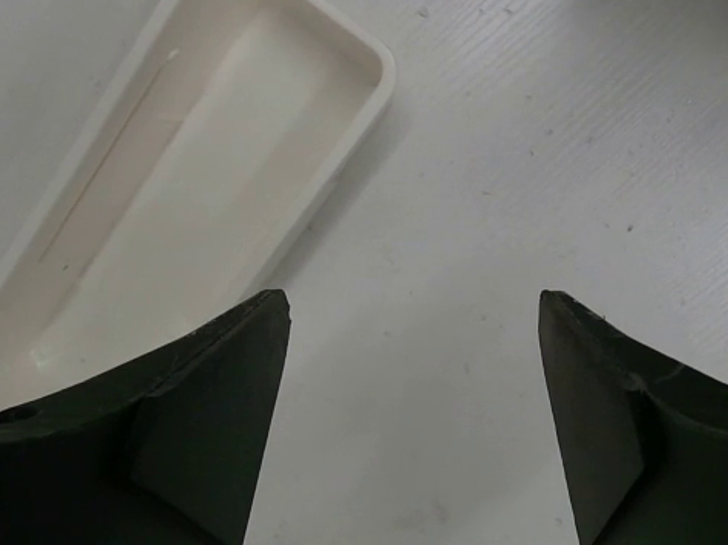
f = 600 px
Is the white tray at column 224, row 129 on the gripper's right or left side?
left

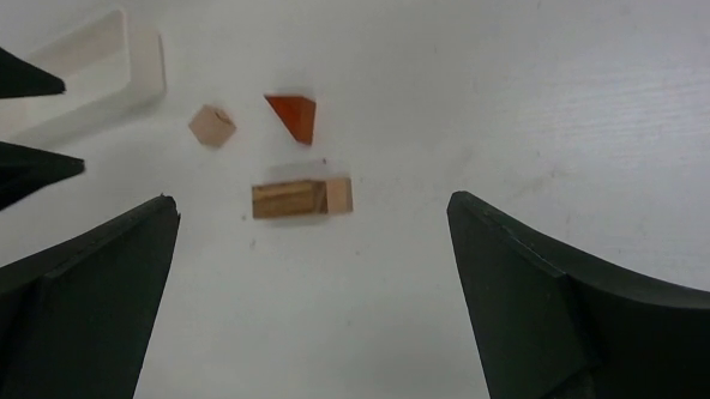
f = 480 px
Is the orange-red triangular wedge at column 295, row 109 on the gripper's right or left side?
left

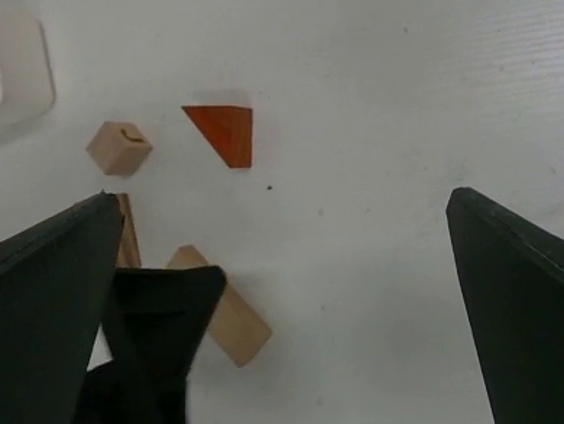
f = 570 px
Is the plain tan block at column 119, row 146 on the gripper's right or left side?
left

